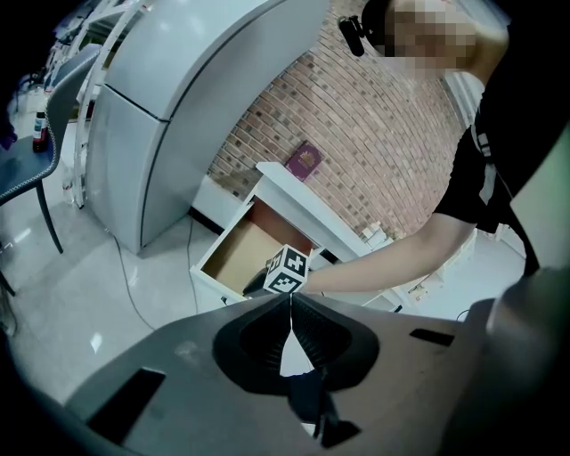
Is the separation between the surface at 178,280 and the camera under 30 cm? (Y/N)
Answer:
N
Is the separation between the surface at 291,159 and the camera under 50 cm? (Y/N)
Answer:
N
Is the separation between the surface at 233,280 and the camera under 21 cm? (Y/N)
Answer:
N
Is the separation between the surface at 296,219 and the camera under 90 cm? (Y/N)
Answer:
Y
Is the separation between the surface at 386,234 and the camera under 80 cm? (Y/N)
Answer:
N
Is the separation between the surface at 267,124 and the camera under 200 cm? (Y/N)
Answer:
Y
